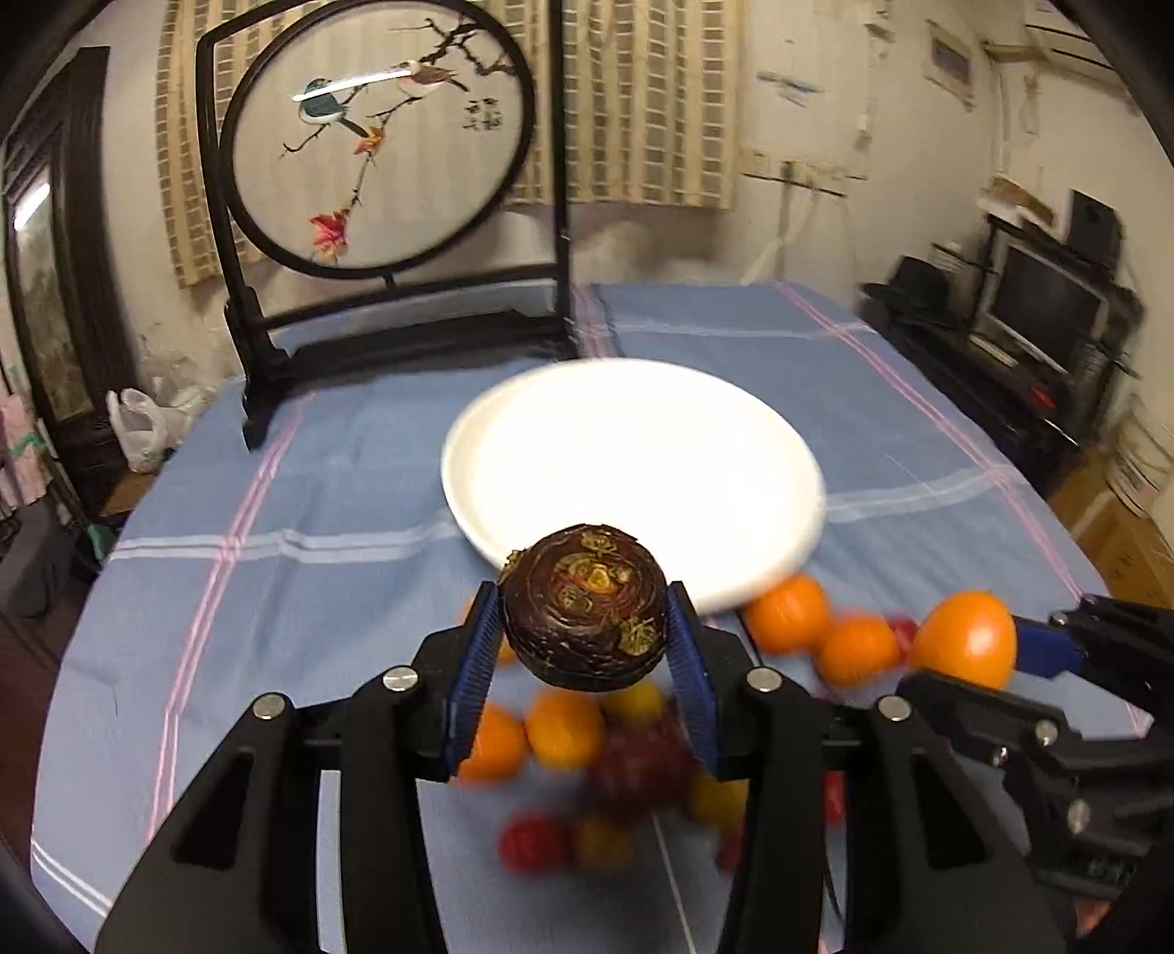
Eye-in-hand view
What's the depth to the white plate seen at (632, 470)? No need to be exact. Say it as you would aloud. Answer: Thirty-two centimetres
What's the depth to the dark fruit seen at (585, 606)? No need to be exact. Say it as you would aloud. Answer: Ten centimetres
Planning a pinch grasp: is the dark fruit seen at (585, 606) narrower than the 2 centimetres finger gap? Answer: No
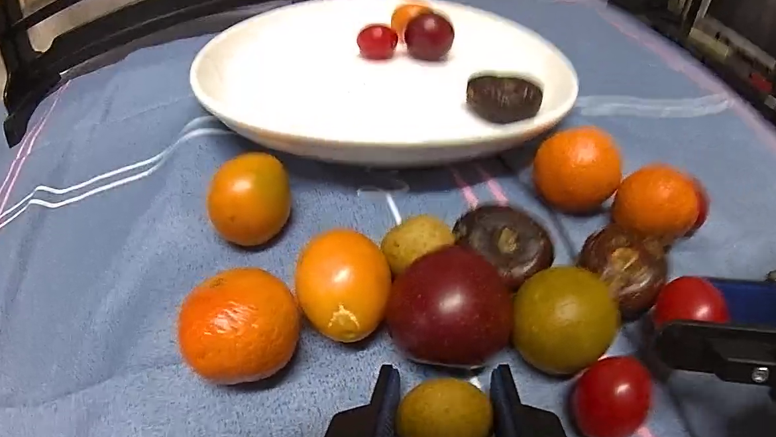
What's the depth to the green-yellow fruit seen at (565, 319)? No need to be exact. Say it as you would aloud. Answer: Twelve centimetres
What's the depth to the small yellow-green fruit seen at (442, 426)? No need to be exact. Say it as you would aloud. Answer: Ten centimetres
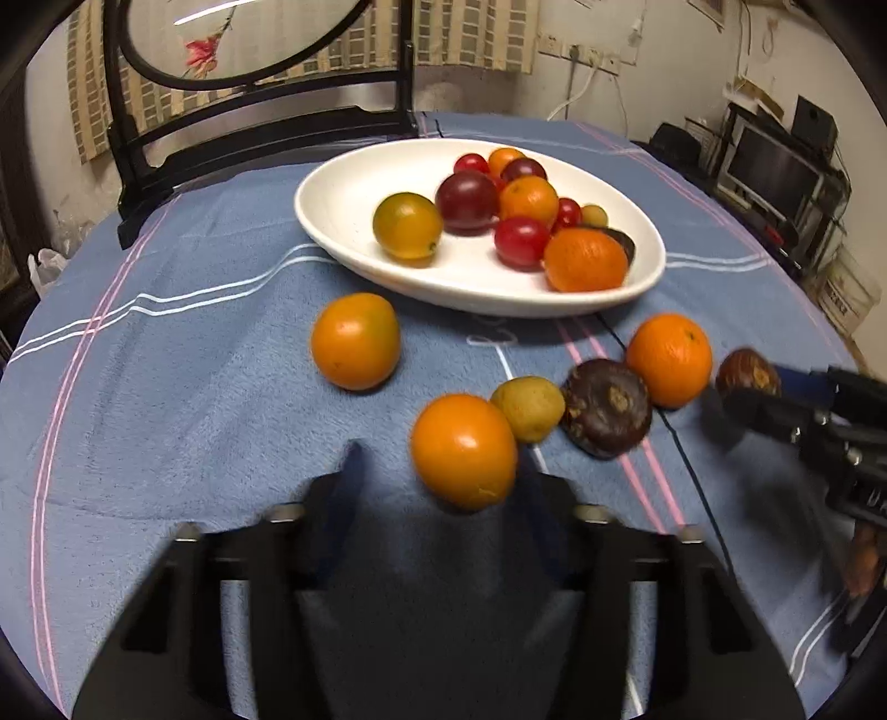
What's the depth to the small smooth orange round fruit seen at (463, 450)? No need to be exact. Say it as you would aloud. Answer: Ten centimetres
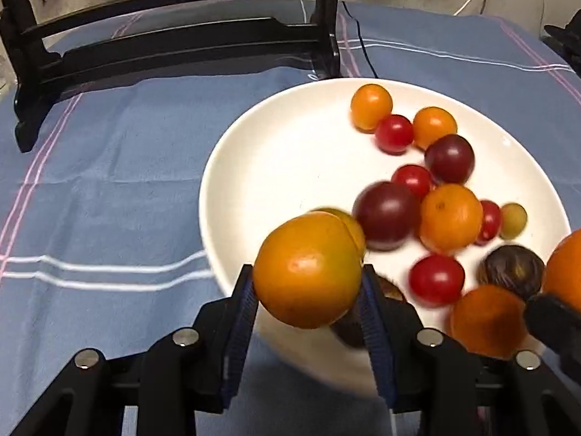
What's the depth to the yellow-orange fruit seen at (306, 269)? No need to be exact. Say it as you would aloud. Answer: Ten centimetres
